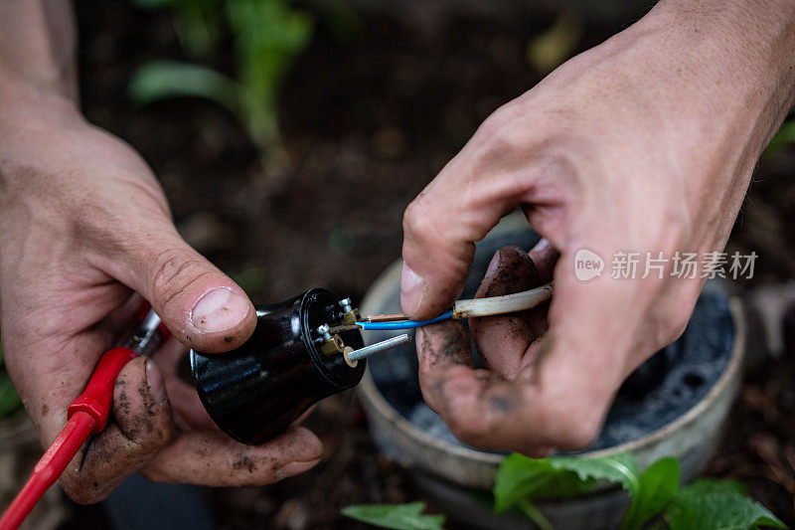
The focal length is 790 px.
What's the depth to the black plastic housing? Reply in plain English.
I'd estimate 262 mm.
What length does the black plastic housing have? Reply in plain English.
It's 55 mm long.
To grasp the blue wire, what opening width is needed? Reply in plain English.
The blue wire: about 3 mm.
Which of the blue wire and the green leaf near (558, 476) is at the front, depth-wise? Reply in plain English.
Looks like the blue wire.
